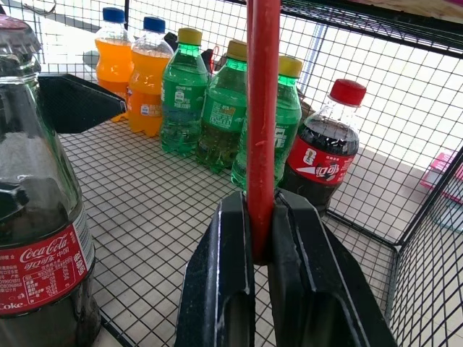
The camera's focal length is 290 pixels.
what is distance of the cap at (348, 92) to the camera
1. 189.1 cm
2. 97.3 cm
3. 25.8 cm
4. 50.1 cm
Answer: 3
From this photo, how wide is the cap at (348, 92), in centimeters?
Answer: 2.9 cm.
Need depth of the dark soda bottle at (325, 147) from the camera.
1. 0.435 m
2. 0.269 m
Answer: 2
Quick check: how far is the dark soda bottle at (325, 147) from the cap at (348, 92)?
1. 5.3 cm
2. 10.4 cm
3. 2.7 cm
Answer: 1
